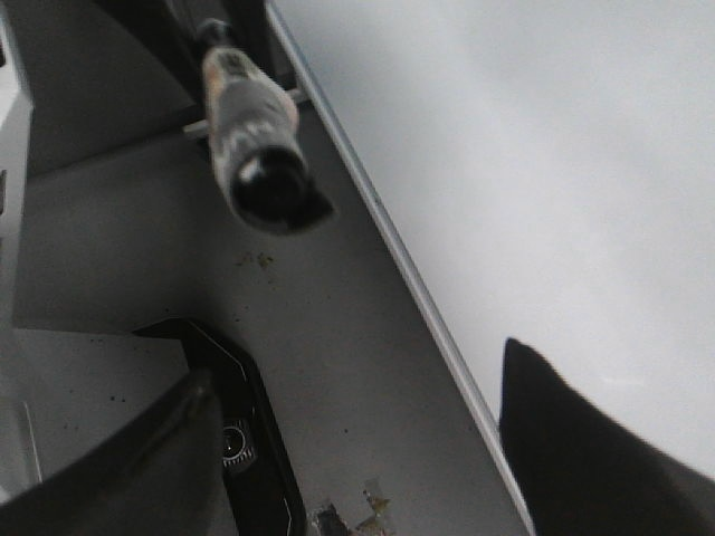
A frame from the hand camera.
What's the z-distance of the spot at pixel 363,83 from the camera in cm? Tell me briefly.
Close to 47.5 centimetres.
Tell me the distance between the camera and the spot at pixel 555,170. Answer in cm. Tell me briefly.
Somewhere near 34.4 centimetres.
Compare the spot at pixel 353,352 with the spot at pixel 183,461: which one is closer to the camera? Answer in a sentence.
The spot at pixel 183,461 is in front.
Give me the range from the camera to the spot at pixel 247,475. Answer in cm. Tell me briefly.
Looks like 87.0 centimetres.
